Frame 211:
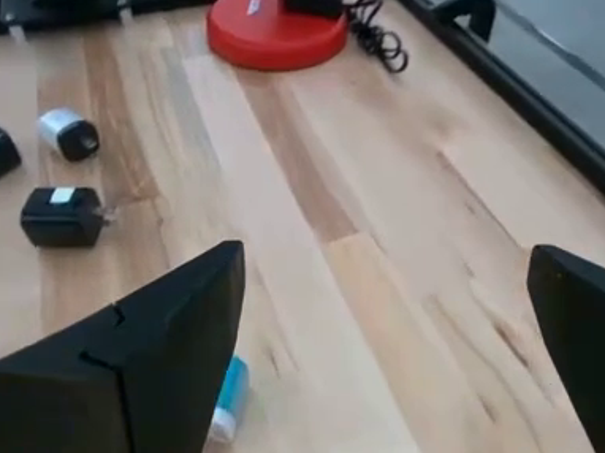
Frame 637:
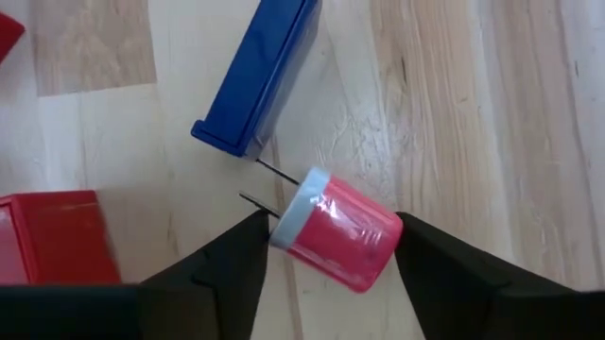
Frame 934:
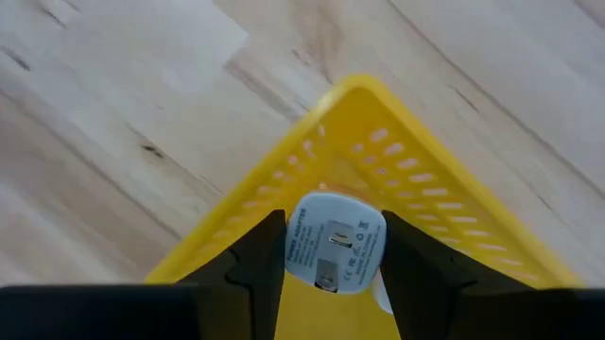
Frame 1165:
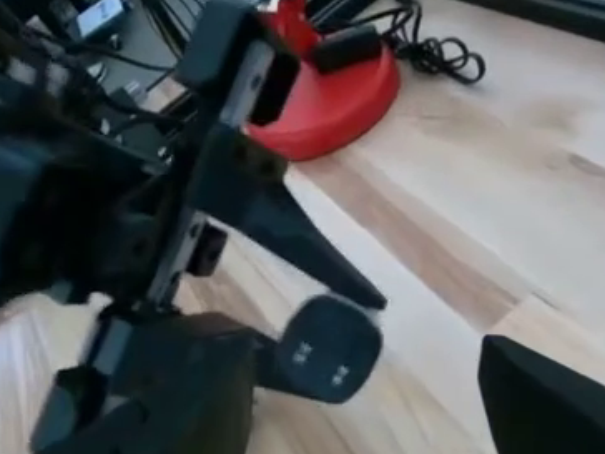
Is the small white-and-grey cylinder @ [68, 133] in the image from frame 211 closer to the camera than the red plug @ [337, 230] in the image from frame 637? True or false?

false

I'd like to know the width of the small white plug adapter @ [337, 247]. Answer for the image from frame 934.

2.9 cm

